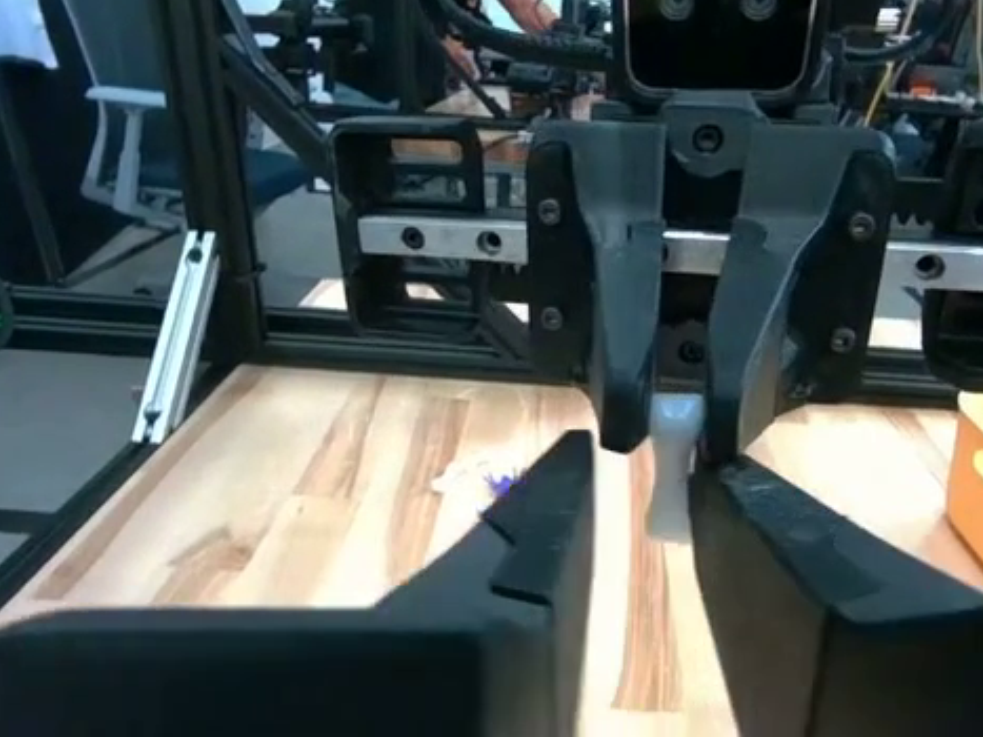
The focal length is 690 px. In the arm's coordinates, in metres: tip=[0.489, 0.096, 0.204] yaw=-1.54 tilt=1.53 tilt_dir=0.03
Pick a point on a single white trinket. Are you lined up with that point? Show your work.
Single white trinket: pixel (674, 420)
Going straight down, the gripper lands at: (653, 468)
Error right in the image ≈ 0.001 m
Error up in the image ≈ -0.003 m
Image right, in the arm's axes = (cos(yaw), sin(yaw)) = (cos(-1.54), sin(-1.54)) = (0.031, -1.000)
Image up, in the arm's axes = (-sin(yaw), cos(yaw)) = (1.000, 0.031)
Move = error right × image right + error up × image up = 0.001 × (0.031, -1.000) + (-0.003) × (1.000, 0.031) = (-0.003, -0.001) m
New position = tip + move = (0.489, 0.096) + (-0.003, -0.001) = (0.486, 0.095) m
Length of the move = √((-0.003)² + (-0.001)²) = 0.003 m
Lined up (within 0.02 m)? 0.003 < 0.02, so yes
